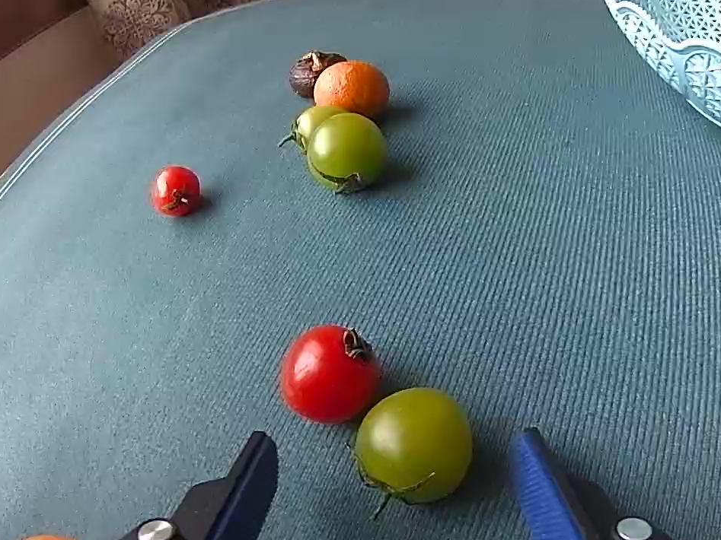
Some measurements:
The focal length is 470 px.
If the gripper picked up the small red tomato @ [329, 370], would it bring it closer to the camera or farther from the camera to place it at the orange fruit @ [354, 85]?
farther
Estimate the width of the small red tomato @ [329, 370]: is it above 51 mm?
no
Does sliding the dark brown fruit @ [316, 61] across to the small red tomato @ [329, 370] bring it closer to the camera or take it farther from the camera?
closer
